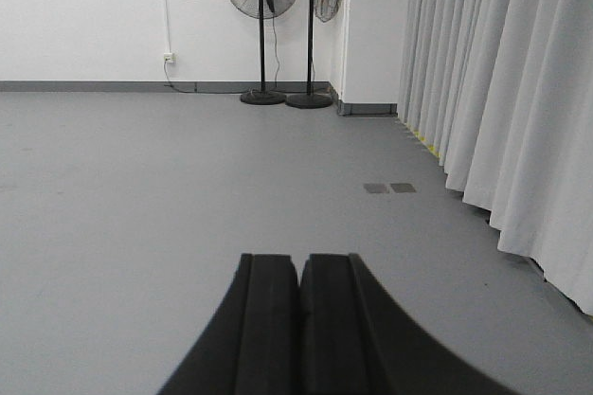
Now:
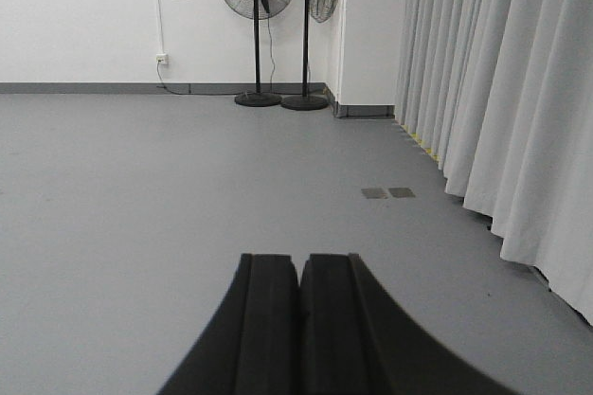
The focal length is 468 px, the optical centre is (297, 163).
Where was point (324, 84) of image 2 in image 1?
[328, 83]
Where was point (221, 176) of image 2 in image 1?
[226, 171]
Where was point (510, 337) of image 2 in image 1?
[505, 325]
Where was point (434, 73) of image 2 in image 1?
[436, 71]
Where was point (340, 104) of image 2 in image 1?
[344, 102]
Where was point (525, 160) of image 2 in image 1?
[522, 154]
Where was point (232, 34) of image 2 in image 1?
[238, 33]
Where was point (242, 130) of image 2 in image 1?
[247, 127]
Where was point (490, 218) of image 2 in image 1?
[488, 211]
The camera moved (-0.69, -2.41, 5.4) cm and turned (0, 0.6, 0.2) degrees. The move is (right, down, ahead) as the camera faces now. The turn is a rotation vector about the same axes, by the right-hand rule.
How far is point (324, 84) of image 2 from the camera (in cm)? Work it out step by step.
Same point in image 1: (328, 83)
Lens distortion: small
With the camera's turn undone = (328, 83) rotated by (0, -0.6, -0.2) degrees = (323, 83)
Parallax in x = 323 - 324 = -1 px, too small to triangulate
Depth ≈ 407.6 cm
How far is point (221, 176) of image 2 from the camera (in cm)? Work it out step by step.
Same point in image 1: (226, 171)
Lens distortion: small
With the camera's turn undone = (226, 171) rotated by (0, -0.6, -0.2) degrees = (221, 171)
Parallax in y = 171 - 176 = -5 px, too small to triangulate
Depth ≈ 246.7 cm
